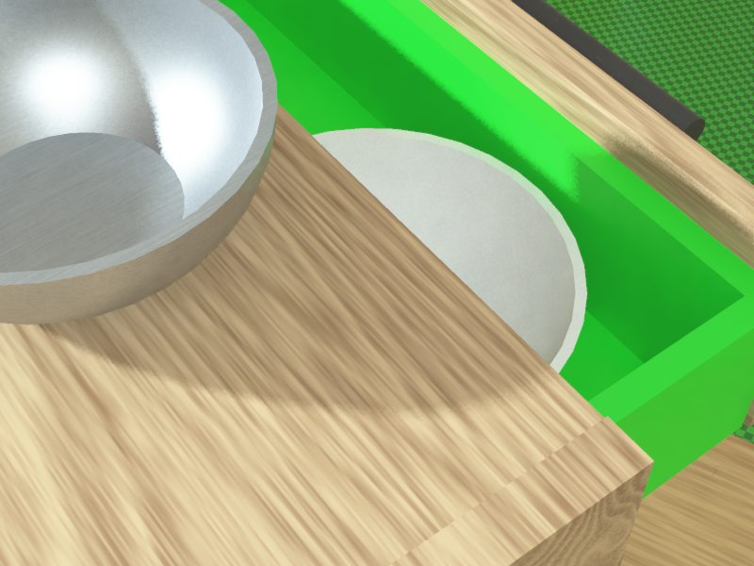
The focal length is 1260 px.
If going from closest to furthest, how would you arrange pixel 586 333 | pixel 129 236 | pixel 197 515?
pixel 197 515 → pixel 129 236 → pixel 586 333

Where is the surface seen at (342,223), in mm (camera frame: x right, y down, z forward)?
(-8, -13, 281)

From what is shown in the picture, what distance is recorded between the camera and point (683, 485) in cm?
62.5

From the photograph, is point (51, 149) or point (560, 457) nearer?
point (560, 457)

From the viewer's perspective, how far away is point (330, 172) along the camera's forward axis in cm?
29.1

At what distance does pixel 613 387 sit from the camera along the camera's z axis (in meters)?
0.285

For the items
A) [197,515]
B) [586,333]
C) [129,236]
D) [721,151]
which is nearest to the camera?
[197,515]

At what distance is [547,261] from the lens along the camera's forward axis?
0.344 meters

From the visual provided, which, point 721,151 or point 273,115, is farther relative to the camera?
point 721,151

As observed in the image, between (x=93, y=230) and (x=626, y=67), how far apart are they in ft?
0.595

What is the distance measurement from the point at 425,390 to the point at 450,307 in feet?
0.073

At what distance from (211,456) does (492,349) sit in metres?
0.061

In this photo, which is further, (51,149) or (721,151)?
(721,151)

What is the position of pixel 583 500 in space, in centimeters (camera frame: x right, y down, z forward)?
(3.9, 4.1, 23.5)

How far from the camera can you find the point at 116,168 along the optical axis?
28.6 centimetres

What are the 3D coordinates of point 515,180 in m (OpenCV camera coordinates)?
(0.039, -0.029, 0.352)

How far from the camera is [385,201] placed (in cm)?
37.0

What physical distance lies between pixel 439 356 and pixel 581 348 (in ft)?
0.356

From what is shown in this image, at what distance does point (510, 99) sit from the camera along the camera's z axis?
34.7 centimetres

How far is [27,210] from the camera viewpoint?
0.910ft

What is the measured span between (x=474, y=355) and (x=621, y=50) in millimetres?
1809

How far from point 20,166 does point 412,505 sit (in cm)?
12.3

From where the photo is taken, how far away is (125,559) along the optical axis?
8.95 inches
